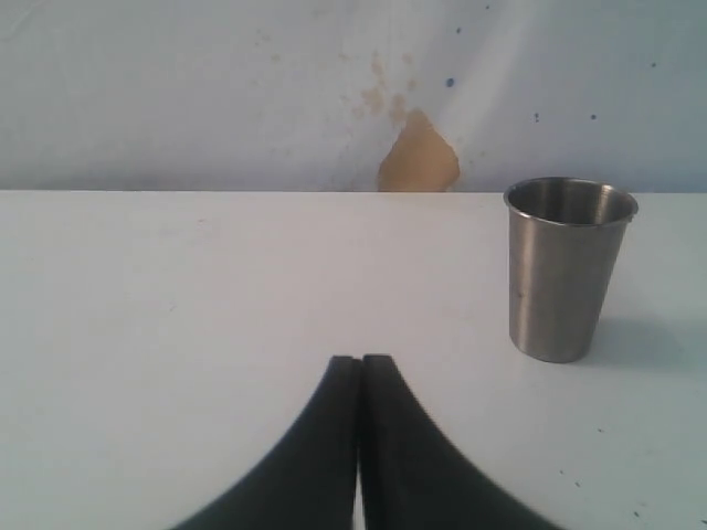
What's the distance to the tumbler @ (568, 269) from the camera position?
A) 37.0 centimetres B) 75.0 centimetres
A) 37.0 centimetres
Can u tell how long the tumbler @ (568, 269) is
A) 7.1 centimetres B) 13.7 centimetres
B) 13.7 centimetres
